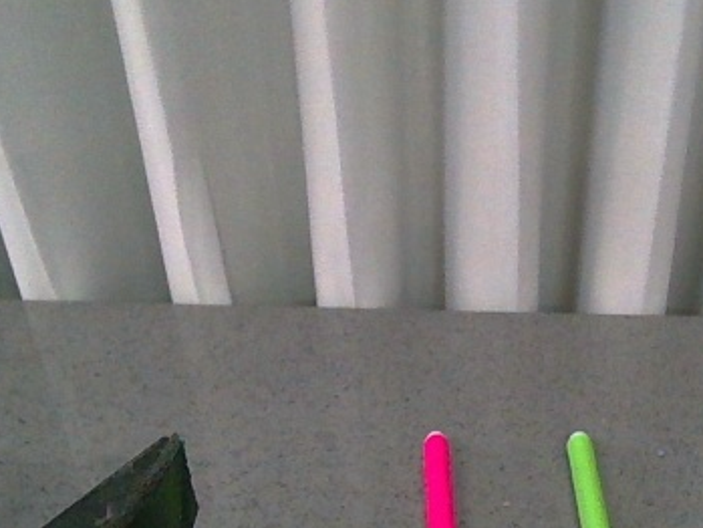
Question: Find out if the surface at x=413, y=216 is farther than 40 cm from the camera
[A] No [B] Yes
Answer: B

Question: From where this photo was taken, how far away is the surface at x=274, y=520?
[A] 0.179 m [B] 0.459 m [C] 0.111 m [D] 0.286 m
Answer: B

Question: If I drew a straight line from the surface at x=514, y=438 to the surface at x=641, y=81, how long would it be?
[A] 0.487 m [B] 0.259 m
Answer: B

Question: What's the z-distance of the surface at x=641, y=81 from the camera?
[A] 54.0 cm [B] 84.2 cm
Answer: A

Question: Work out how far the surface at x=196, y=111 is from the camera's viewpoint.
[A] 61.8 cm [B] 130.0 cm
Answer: A

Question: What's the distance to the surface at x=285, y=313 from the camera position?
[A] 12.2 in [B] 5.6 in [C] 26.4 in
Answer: C

